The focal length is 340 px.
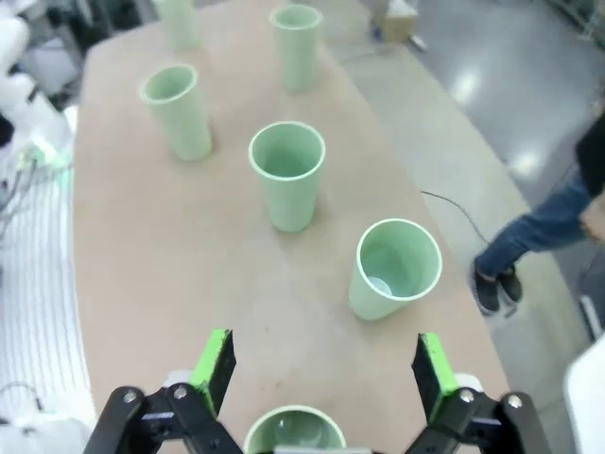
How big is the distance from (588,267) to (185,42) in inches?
66.86

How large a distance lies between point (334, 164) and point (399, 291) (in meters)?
0.233

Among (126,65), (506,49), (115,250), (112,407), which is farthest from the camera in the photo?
(506,49)

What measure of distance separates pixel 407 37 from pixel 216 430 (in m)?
2.403

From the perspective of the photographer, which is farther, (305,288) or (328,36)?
(328,36)

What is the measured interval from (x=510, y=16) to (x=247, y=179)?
296.0 cm

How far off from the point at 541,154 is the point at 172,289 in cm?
186.9

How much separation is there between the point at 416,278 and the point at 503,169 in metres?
1.437

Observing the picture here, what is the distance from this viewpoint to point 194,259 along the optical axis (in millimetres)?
522

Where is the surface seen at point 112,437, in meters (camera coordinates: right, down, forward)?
(-0.047, 0.052, 0.070)

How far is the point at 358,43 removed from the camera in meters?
1.932

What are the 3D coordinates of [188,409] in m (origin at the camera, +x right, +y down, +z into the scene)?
(-0.029, 0.048, 0.085)

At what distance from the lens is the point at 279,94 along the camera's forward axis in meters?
0.638

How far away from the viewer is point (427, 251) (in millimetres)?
350

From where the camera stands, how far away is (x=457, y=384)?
0.305 feet

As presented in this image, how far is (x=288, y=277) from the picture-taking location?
0.485 meters

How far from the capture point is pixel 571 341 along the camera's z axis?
986mm

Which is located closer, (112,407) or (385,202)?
(112,407)

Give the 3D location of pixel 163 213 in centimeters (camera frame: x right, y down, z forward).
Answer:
(-22.6, -3.9, 56.9)

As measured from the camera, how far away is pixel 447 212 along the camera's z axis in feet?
4.578

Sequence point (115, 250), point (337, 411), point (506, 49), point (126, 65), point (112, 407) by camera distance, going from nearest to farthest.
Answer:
point (112, 407), point (337, 411), point (115, 250), point (126, 65), point (506, 49)

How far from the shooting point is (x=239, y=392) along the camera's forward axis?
1.410 ft

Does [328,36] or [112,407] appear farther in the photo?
[328,36]
